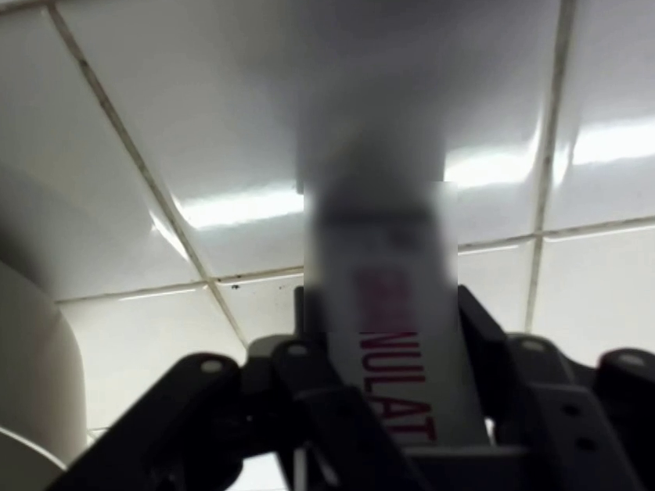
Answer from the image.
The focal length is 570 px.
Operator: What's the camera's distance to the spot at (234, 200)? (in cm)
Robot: Around 16.8cm
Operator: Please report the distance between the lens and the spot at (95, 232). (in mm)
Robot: Around 178mm
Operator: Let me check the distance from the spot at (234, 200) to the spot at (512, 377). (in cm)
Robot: Around 9.1cm
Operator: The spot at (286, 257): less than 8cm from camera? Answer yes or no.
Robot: No
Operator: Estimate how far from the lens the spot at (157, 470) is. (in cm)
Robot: Around 8.9cm
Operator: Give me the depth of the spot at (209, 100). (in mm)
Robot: Around 141mm
